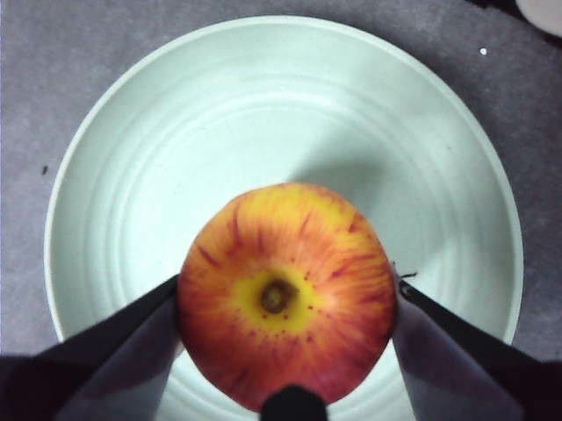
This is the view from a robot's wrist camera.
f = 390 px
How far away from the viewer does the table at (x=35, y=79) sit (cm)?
That's 20.6 cm.
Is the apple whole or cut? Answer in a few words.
It looks whole
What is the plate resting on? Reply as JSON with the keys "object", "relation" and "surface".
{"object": "plate", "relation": "on", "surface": "dark grey surface"}
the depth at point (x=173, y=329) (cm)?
11.9 cm or so.
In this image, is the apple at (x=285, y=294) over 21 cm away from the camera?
No
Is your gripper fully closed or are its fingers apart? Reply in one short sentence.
My gripper's fingers are apart, with one on each side of a piece of fruit.
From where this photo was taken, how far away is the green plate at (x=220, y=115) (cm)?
Roughly 18.5 cm from the viewpoint.
